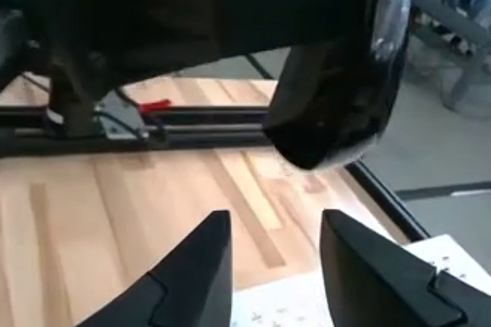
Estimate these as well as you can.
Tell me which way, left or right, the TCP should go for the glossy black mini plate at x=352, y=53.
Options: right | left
right

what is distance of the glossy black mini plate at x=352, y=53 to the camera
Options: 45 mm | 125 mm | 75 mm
125 mm

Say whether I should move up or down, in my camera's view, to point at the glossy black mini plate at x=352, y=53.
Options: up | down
up

